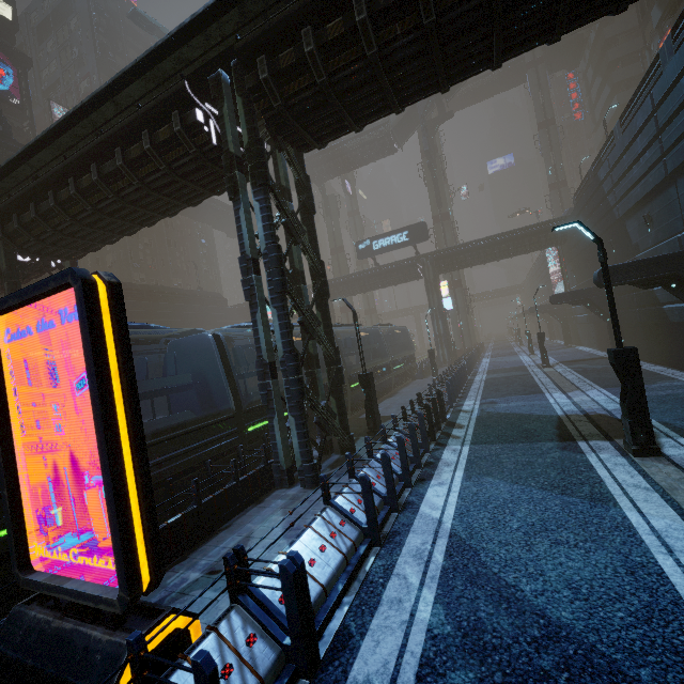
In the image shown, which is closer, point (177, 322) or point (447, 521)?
point (447, 521)

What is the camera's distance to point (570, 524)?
5789mm

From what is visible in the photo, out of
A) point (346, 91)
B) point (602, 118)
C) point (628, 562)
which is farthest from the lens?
point (602, 118)

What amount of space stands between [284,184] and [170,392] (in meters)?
7.92

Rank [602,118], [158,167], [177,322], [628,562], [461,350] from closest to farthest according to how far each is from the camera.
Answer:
[628,562] < [158,167] < [177,322] < [461,350] < [602,118]

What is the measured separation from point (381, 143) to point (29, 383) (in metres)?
47.1

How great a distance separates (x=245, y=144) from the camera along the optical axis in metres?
9.53

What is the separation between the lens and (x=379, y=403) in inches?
820

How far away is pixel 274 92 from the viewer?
8.84 meters

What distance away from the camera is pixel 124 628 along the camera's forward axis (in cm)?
376

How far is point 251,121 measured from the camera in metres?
9.46

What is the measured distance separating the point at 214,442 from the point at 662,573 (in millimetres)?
9304

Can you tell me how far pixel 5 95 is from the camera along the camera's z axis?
3488 cm

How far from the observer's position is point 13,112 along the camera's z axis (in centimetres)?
3753

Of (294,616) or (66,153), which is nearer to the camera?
(294,616)

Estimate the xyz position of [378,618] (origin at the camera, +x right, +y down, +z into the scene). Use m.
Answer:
(0.48, 3.62, 4.48)

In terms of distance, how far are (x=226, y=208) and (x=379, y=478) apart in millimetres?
51193

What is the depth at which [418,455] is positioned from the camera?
30.4ft

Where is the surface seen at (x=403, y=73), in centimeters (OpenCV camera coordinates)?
(155, -680, 865)

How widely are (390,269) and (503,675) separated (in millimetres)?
36521

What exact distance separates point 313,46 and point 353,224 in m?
55.7

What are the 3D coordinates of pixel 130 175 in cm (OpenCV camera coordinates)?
(-696, -548, 1128)
